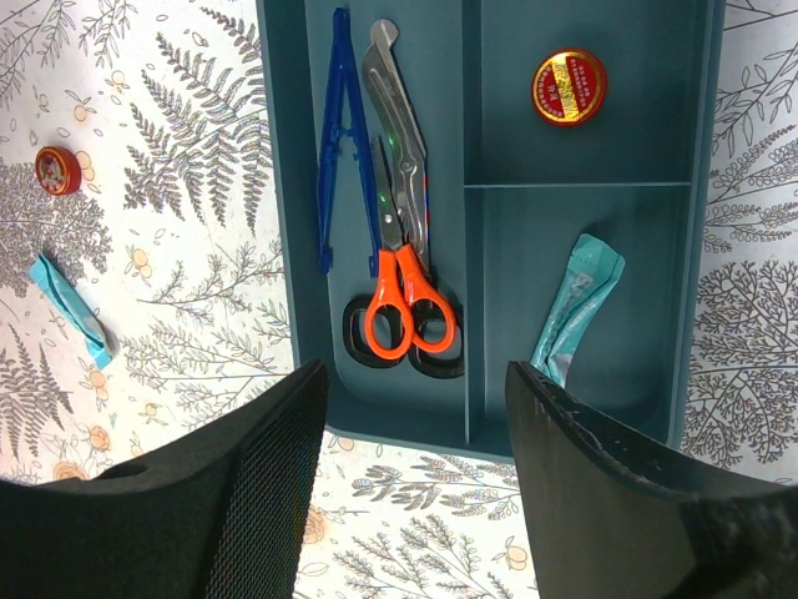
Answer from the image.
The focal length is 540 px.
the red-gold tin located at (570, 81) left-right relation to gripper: right
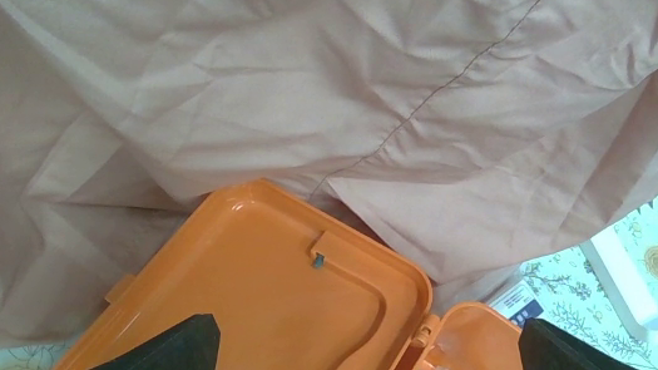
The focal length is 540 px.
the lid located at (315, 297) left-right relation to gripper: left
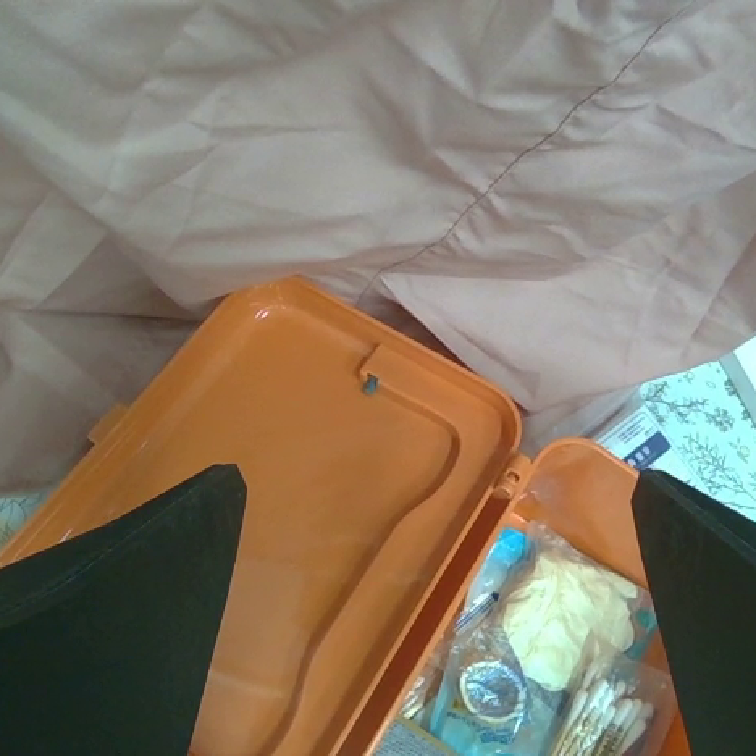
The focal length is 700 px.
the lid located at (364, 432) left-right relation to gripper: left
